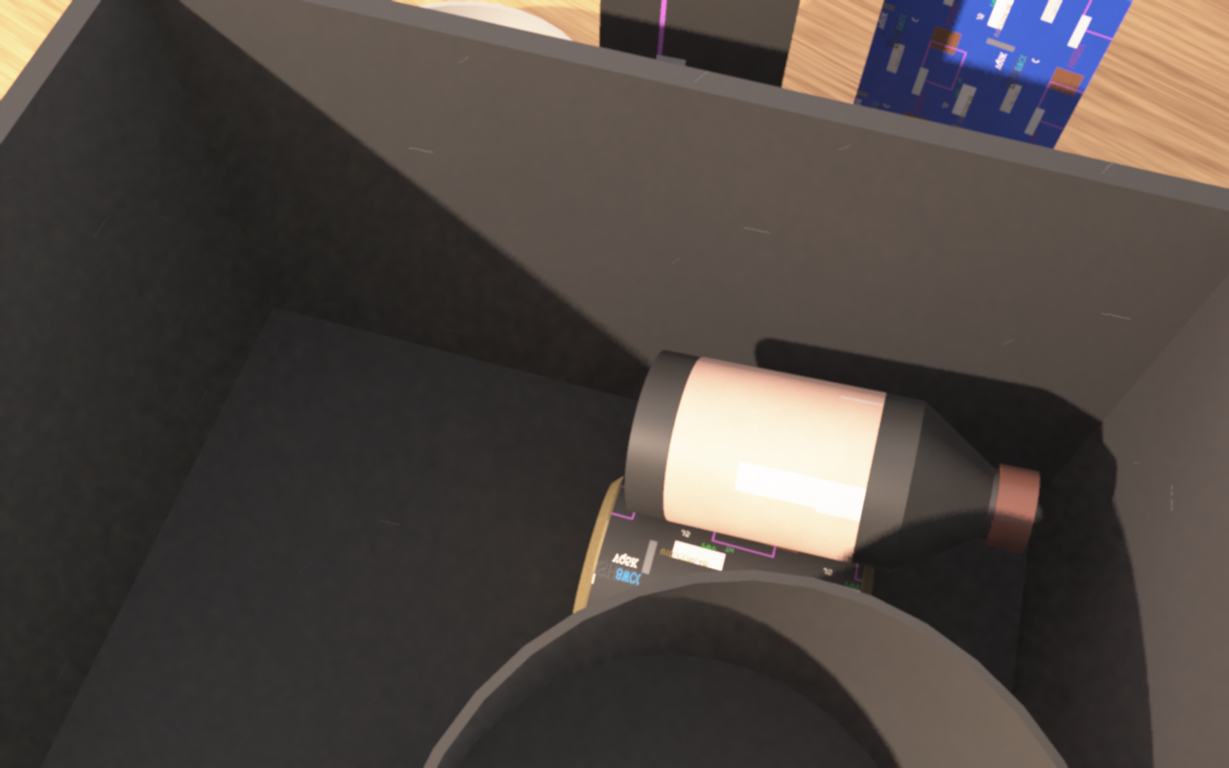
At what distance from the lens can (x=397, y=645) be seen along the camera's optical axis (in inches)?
19.93

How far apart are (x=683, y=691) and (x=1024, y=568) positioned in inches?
7.69

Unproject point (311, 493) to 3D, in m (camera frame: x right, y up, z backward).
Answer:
(-0.140, -0.051, -0.540)

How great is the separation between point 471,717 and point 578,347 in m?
0.256

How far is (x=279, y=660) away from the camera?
502 mm

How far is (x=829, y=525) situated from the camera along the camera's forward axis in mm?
410

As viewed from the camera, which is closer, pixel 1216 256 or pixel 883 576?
pixel 1216 256

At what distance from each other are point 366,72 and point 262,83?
0.048 metres

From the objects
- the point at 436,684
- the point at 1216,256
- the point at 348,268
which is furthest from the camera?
the point at 348,268

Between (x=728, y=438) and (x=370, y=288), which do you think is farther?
(x=370, y=288)

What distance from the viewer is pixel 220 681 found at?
49.7 cm

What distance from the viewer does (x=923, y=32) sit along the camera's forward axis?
519 mm

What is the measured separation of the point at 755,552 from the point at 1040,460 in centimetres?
14.9

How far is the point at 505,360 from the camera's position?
0.570 metres

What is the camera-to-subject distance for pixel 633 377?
0.550 metres

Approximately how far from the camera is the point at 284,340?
0.579 meters

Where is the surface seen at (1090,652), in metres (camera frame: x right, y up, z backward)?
(0.171, -0.097, -0.421)

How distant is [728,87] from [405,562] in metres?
0.263

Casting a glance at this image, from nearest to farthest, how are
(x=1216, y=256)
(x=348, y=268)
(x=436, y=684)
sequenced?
1. (x=1216, y=256)
2. (x=436, y=684)
3. (x=348, y=268)

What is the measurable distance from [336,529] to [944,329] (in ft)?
0.918

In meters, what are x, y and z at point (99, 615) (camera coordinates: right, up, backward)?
(-0.218, -0.098, -0.494)

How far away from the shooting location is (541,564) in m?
0.526

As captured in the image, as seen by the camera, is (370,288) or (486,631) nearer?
(486,631)
